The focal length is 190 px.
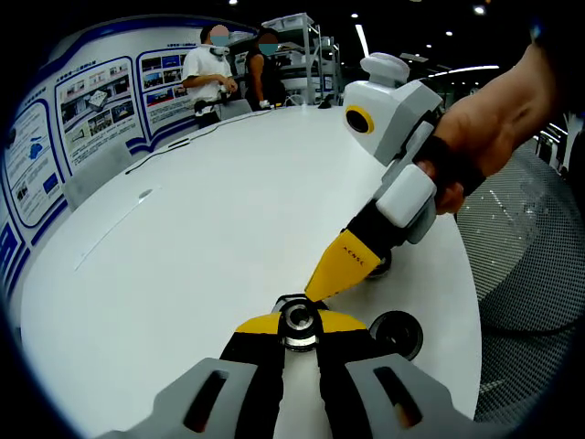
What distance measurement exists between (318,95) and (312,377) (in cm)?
318.9

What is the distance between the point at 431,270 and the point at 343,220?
0.118 metres

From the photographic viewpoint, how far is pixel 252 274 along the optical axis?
177mm

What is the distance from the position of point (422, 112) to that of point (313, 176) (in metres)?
0.240

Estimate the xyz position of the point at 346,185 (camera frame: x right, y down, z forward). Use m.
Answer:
(0.078, -0.062, 0.295)

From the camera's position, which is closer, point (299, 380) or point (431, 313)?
point (299, 380)

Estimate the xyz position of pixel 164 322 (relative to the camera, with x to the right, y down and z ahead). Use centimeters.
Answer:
(-12.4, 9.1, 13.4)

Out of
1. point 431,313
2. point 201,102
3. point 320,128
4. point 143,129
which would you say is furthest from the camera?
point 143,129

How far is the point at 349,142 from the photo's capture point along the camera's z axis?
1.578 ft

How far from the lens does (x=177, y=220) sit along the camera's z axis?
0.256 m

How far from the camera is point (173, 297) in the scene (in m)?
0.156

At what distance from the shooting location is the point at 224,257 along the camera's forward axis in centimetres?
19.6

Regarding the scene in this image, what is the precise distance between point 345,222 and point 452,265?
13.9cm

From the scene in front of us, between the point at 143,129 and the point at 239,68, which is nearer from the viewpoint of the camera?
the point at 143,129

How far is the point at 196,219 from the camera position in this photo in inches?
9.97

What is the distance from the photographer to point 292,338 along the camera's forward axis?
0.112 metres

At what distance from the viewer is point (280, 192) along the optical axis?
0.952 ft

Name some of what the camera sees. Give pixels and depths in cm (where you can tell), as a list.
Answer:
- metal wheel (299, 322): 12.4 cm
- rubber ring (290, 300)
